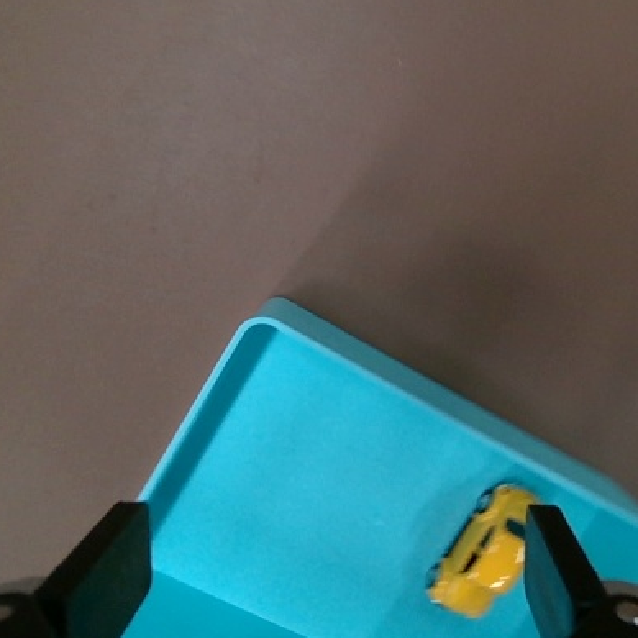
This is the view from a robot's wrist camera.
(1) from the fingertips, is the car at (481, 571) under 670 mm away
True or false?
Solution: true
